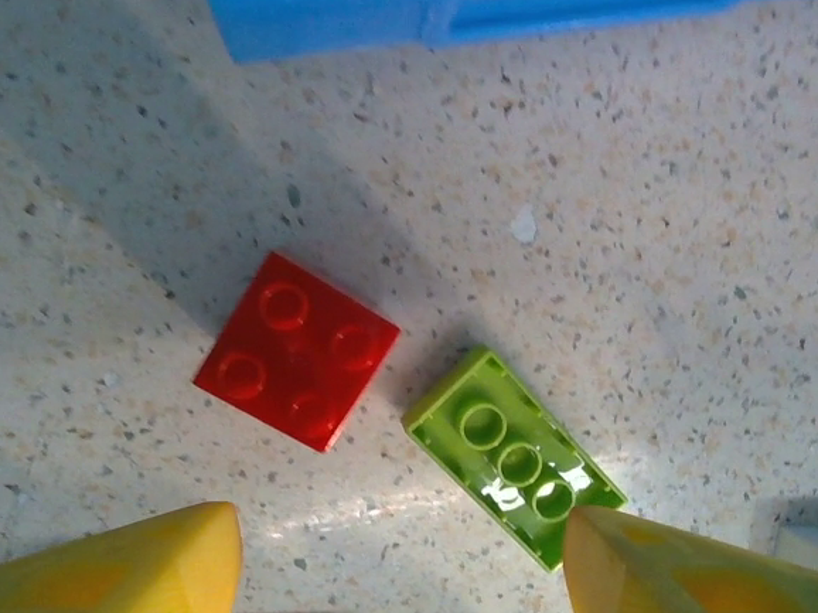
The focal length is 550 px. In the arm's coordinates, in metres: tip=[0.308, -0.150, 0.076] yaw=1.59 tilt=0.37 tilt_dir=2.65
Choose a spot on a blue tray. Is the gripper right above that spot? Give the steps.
Blue tray: pixel (262, 24)
Going straight down, the gripper lands at: (360, 418)
Offset right in the image ≈ -0.020 m
Offset up in the image ≈ 0.086 m
Image right, in the arm's axes = (cos(yaw), sin(yaw)) = (cos(1.59), sin(1.59)) = (-0.019, 1.000)
Image up, in the arm's axes = (-sin(yaw), cos(yaw)) = (-1.000, -0.019)
Move = offset right × image right + offset up × image up = -0.020 × (-0.019, 1.000) + 0.086 × (-1.000, -0.019) = (-0.086, -0.022) m
Target = tip + move = (0.308, -0.150) + (-0.086, -0.022) = (0.222, -0.172) m
Distance to move = √((-0.086)² + (-0.022)²) = 0.089 m
Lined up (within 0.02 m)? 0.089 ≥ 0.02, so no
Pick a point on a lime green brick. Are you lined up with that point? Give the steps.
Lime green brick: pixel (480, 424)
Going straight down, the gripper lands at: (360, 418)
Offset right in the image ≈ 0.032 m
Offset up in the image ≈ -0.001 m
Image right, in the arm's axes = (cos(yaw), sin(yaw)) = (cos(1.59), sin(1.59)) = (-0.019, 1.000)
Image up, in the arm's axes = (-sin(yaw), cos(yaw)) = (-1.000, -0.019)
Move = offset right × image right + offset up × image up = 0.032 × (-0.019, 1.000) + (-0.001) × (-1.000, -0.019) = (0.000, 0.032) m
Target = tip + move = (0.308, -0.150) + (0.000, 0.032) = (0.308, -0.118) m
Distance to move = √(0.000² + 0.032²) = 0.032 m
Lined up (within 0.02 m)? 0.032 ≥ 0.02, so no
